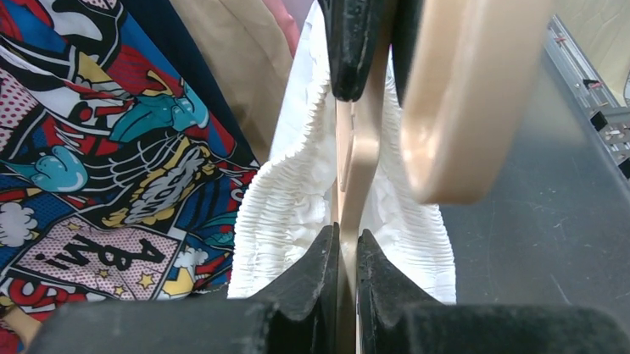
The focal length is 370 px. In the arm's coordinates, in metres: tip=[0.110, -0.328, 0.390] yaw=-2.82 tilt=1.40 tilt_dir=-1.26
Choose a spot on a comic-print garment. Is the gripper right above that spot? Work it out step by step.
Comic-print garment: pixel (128, 172)
Where the gripper would land: (347, 234)
Offset right in the picture: about -0.193 m
Offset up in the picture: about 0.124 m
Picture right, in the arm's axes = (cos(yaw), sin(yaw)) = (cos(-2.82), sin(-2.82)) = (-0.949, -0.316)
Picture up, in the arm's axes = (-sin(yaw), cos(yaw)) = (0.316, -0.949)
Move = offset right * picture right + offset up * picture up = -0.193 * (-0.949, -0.316) + 0.124 * (0.316, -0.949) = (0.222, -0.057) m
Goal = tip + move = (0.110, -0.328) + (0.222, -0.057) = (0.332, -0.385) m
Distance to move = sqrt(0.222^2 + (-0.057)^2) = 0.229 m
Lined up (within 0.02 m)? 0.229 >= 0.02, so no
